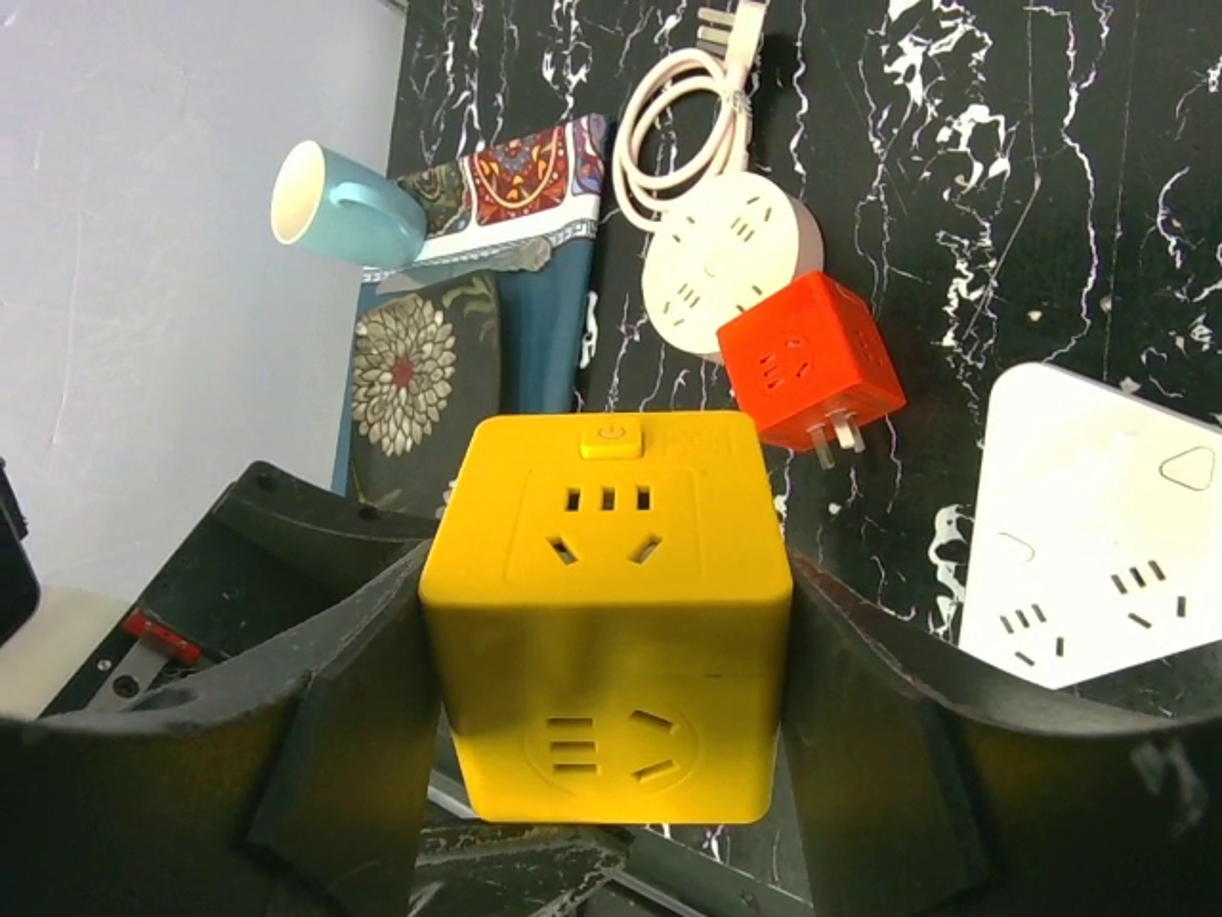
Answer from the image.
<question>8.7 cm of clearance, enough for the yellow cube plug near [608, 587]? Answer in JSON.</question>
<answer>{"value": true}</answer>
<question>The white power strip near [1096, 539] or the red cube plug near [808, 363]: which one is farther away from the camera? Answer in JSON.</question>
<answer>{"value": "red cube plug"}</answer>
